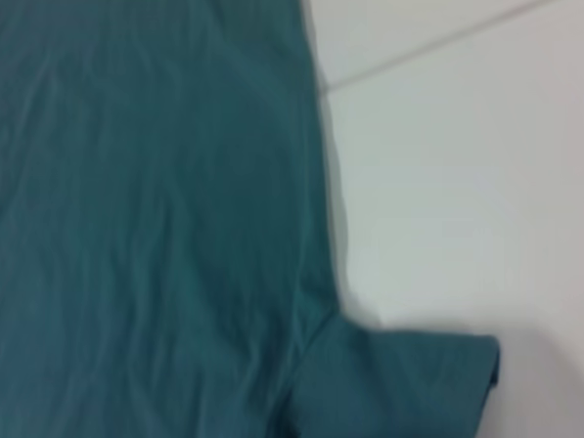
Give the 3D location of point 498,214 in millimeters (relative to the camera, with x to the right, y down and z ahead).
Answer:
(96, -2, 276)

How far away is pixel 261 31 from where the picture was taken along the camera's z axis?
0.403 metres

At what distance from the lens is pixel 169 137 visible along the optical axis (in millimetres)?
394

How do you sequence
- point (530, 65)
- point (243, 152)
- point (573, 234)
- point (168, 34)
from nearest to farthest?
point (573, 234) → point (530, 65) → point (243, 152) → point (168, 34)

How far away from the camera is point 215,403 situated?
29.2 centimetres

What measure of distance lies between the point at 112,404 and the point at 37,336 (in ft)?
0.253

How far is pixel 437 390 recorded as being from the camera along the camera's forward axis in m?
0.249

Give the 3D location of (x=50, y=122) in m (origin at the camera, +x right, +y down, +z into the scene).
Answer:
(-0.185, -0.074, 0.456)

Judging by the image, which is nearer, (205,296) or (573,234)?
(573,234)

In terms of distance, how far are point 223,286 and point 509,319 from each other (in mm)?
146

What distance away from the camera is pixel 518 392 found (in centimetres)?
24.0

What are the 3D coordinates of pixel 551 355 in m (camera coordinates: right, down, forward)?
(0.104, 0.055, 0.241)

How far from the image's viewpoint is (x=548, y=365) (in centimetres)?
24.0

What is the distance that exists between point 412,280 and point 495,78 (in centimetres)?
11.7

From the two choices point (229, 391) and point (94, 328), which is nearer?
point (229, 391)

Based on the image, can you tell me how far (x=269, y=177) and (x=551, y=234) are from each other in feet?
0.502

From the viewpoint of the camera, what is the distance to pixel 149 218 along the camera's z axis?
36.8 cm

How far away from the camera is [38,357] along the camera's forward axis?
0.353 m

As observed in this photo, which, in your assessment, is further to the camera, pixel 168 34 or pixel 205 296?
pixel 168 34

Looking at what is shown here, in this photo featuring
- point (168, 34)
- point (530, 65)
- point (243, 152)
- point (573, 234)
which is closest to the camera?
point (573, 234)

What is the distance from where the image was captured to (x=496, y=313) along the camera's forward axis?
257 mm

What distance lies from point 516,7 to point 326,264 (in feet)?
0.574
